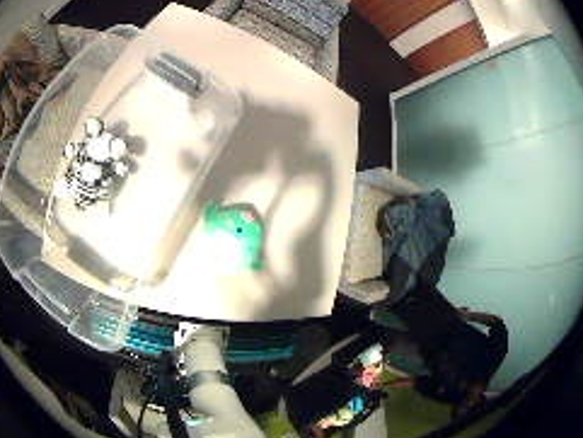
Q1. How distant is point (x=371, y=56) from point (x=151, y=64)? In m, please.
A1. 3.531 m

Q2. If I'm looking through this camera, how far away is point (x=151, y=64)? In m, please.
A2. 0.176 m

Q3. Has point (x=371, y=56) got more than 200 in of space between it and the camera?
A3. nope

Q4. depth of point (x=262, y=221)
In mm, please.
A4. 448 mm

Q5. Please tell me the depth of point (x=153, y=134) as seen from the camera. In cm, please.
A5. 24.0 cm

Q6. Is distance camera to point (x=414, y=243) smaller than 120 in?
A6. yep

